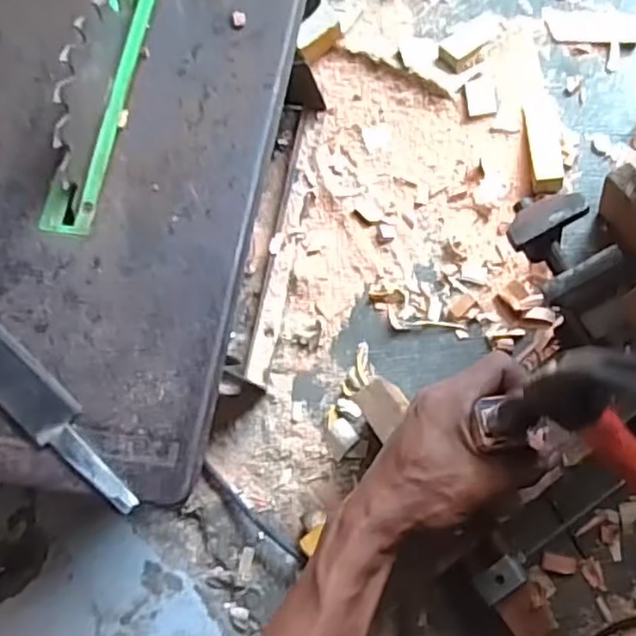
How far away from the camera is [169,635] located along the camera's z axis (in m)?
0.614

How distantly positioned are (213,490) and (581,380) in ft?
1.470

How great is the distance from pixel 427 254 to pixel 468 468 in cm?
32.1

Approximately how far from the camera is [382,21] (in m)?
0.718

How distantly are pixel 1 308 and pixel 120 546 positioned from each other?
0.943 ft

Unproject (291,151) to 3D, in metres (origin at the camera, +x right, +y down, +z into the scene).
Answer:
(-0.014, -0.170, 0.708)

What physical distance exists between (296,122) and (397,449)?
1.439 ft

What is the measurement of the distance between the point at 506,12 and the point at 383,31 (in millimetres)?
134

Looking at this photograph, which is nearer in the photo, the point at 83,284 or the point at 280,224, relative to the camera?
the point at 83,284

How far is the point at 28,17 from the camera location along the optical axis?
0.511m

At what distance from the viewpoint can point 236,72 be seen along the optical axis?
46.5cm

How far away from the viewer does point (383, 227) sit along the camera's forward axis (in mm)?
663

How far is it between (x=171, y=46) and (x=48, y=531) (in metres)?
0.447

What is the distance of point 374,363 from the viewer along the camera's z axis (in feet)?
2.085

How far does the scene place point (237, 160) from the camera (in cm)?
45.1

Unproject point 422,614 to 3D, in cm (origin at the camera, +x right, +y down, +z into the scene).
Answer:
(9.8, 26.7, 56.0)

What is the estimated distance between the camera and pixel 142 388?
1.394 ft

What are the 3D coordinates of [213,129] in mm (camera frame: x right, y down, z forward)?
(-58, -121, 460)

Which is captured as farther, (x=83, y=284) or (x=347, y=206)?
(x=347, y=206)

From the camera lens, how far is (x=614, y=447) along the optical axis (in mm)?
282

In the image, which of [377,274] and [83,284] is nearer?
[83,284]
